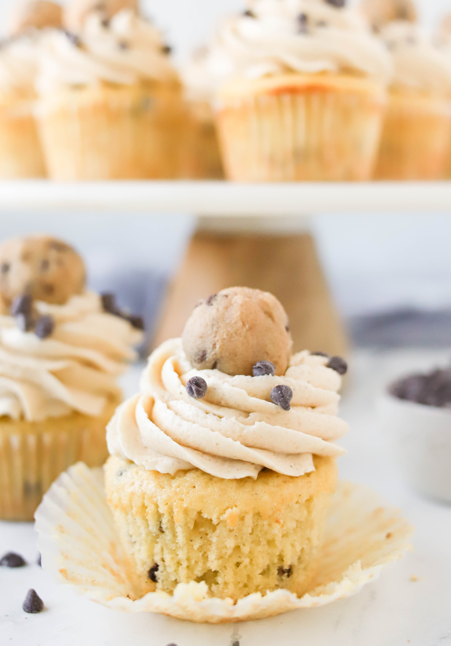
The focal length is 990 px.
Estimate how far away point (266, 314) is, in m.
0.31
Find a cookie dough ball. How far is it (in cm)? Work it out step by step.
Location: (238, 332)
Opposite edges: (183, 334), (289, 329)
Size in the image = √((289 - 183)² + (334 - 329)²) = 106 px
Actual size ≈ 3.3 cm
Depth = focal length · actual size / size in the image = 990 · 3.3 / 106 = 30.8 cm
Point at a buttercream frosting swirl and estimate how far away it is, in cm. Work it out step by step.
Location: (229, 418)
Opposite edges: (108, 424), (345, 422)
Size in the image = √((345 - 108)² + (424 - 422)²) = 237 px
Actual size ≈ 7.2 cm
Depth = focal length · actual size / size in the image = 990 · 7.2 / 237 = 30.1 cm
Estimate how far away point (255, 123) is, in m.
0.43
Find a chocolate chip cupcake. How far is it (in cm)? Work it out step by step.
Location: (226, 455)
Opposite edges: (210, 595), (257, 290)
Size in the image = √((257 - 210)² + (595 - 290)²) = 309 px
Actual size ≈ 9.3 cm
Depth = focal length · actual size / size in the image = 990 · 9.3 / 309 = 29.8 cm
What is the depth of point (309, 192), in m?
0.39
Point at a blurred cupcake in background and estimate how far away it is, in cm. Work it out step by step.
Location: (110, 101)
Opposite edges: (95, 10), (121, 178)
Size in the image = √((121 - 95)² + (178 - 10)²) = 170 px
Actual size ≈ 7.7 cm
Depth = focal length · actual size / size in the image = 990 · 7.7 / 170 = 44.8 cm
